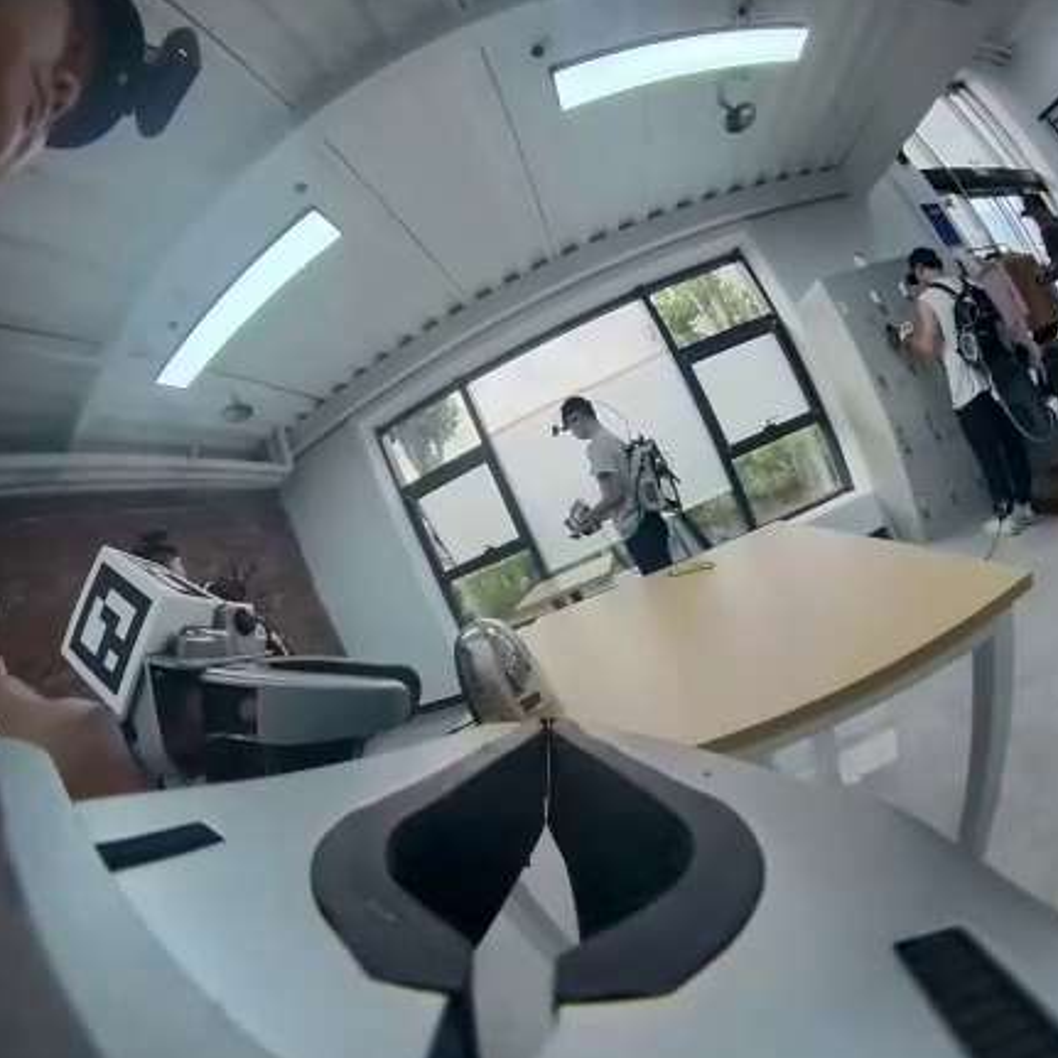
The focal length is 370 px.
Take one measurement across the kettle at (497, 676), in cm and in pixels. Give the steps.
Physical size ≈ 12.6 cm
Edge pixels: (465, 693), (533, 659)
Size in pixels = sqrt((533 - 465)^2 + (693 - 659)^2) = 76 px
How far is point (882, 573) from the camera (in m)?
0.546
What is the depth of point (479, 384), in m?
2.957
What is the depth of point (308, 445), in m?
2.848
